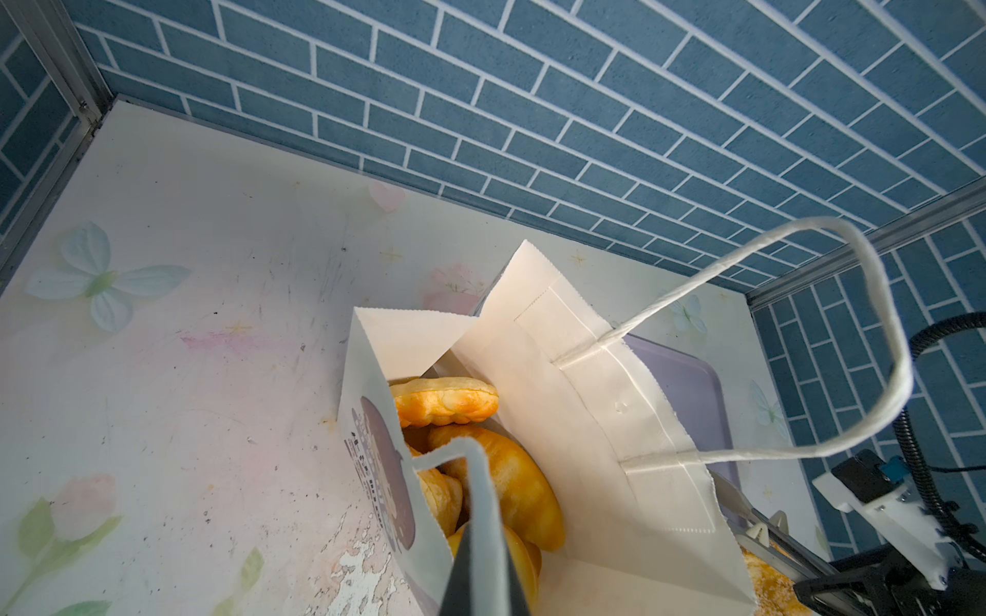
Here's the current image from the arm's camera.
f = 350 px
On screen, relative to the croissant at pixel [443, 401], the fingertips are lower.
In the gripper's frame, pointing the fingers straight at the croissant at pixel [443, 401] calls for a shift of 3 cm to the left and 7 cm down.
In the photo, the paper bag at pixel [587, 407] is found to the right of the gripper.
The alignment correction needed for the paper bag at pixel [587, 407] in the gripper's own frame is 7 cm to the right and 5 cm down.
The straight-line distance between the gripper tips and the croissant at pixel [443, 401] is 16 cm.
